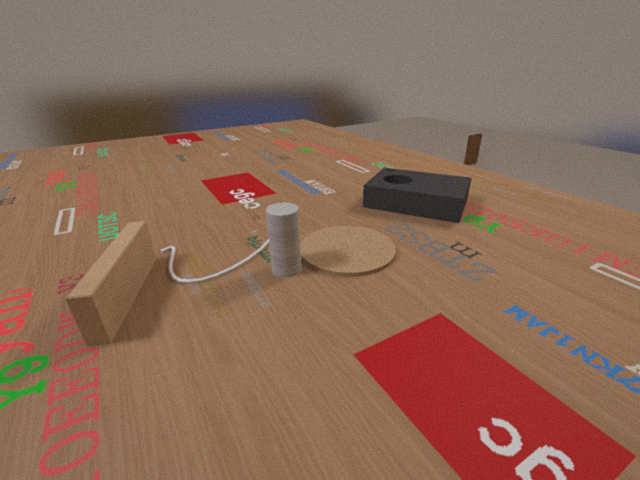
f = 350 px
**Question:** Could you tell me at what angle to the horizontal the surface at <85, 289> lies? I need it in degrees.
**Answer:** 0

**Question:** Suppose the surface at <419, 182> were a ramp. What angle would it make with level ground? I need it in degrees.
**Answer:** 0

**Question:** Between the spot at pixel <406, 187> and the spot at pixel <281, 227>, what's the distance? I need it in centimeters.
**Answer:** 18.1

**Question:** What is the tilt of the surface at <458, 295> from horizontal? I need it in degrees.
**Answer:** 0

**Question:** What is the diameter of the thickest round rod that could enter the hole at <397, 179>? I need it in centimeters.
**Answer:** 3.4

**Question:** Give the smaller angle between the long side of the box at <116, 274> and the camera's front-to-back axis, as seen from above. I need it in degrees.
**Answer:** 7

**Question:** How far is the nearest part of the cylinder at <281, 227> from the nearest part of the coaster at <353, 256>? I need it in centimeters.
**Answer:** 0.5

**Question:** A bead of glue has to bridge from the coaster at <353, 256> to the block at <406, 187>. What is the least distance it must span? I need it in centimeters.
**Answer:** 5.7

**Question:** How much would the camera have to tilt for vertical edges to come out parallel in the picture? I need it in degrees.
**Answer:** 28

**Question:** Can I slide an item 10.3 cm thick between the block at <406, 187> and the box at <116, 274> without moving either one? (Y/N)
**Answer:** Y

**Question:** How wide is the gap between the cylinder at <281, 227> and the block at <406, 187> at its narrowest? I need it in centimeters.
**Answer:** 14.0

